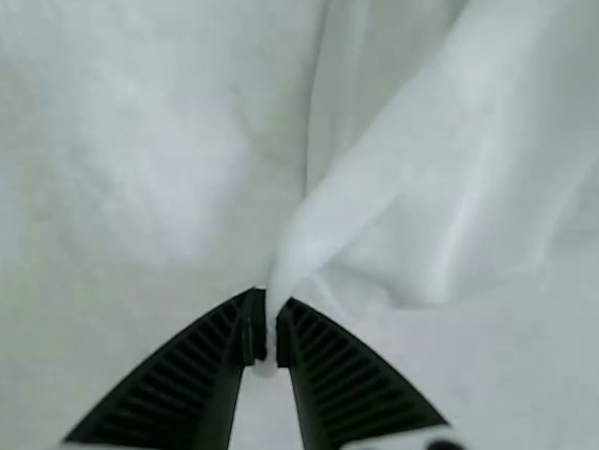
depth reading for the surface at x=27, y=210 (inches) = 6.0
the surface at x=261, y=418 depth from viewpoint (inches) = 6.1
front-most of the surface at x=385, y=324, the surface at x=388, y=442 = surface at x=388, y=442
the surface at x=477, y=31 depth (inches) = 5.0
camera depth of the surface at x=406, y=340 (inches) = 5.5
the surface at x=261, y=418 / the surface at x=27, y=210 distance (inches) = 4.0
the surface at x=474, y=227 depth value (inches) = 5.4
